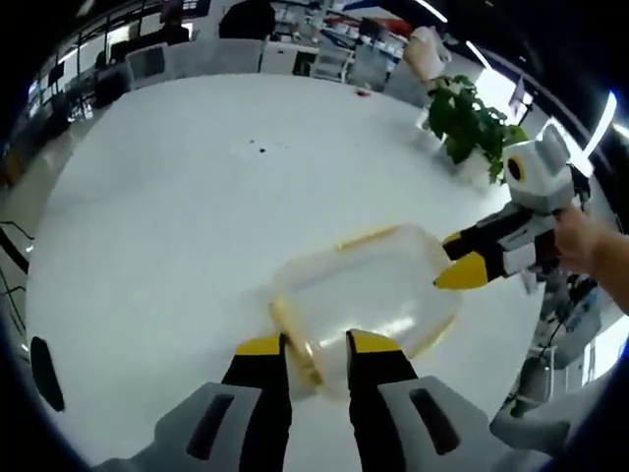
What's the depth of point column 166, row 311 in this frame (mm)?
153
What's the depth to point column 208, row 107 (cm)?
37.3
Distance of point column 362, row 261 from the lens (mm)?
245
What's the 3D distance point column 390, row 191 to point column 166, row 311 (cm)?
37.2
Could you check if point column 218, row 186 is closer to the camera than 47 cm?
yep
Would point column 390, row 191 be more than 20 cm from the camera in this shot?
yep
